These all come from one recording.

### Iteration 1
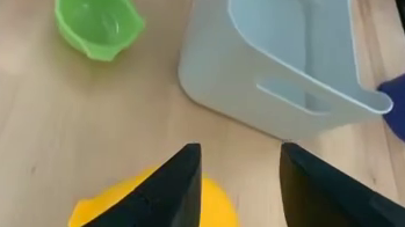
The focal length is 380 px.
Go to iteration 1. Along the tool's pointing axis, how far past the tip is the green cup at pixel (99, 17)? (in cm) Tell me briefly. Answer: Approximately 16.2 centimetres.
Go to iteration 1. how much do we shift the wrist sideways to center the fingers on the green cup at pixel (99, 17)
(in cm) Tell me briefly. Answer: It's 8.3 centimetres left.

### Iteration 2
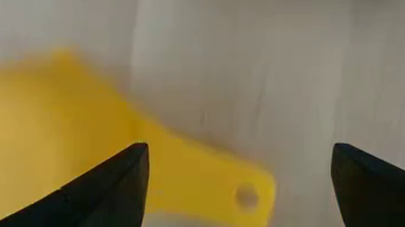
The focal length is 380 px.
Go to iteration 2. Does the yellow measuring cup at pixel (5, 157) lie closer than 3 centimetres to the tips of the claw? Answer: no
